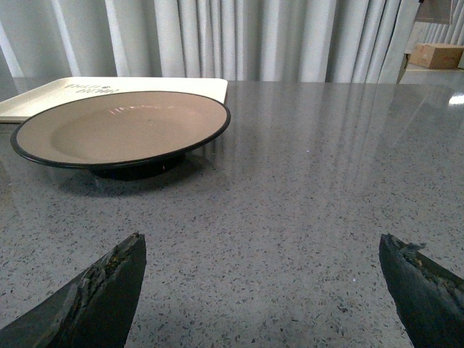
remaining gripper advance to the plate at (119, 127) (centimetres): 29.0
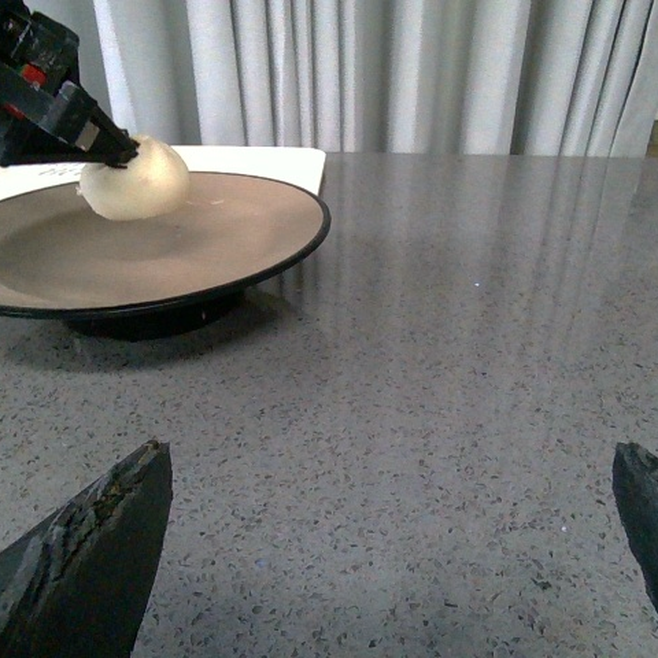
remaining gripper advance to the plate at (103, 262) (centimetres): 26.3
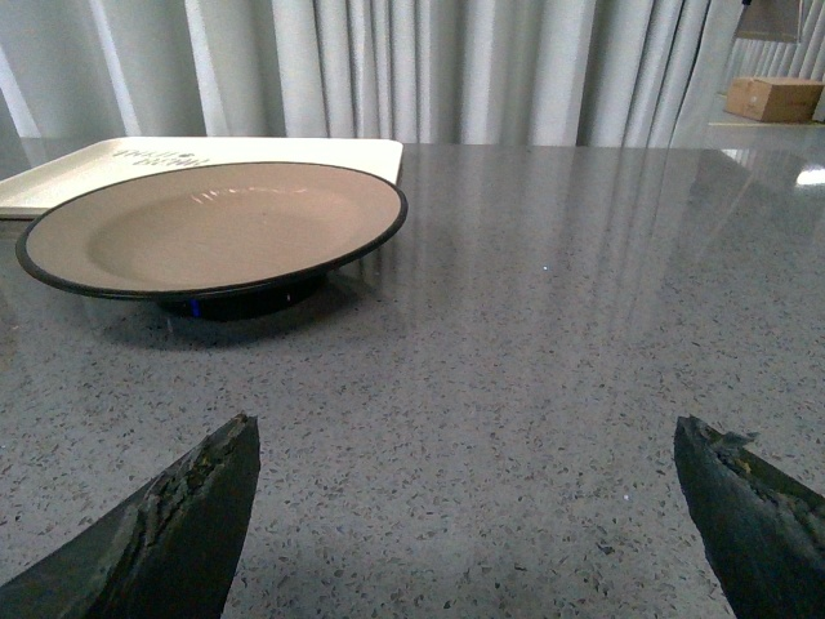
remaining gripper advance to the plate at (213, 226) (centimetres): 29.0
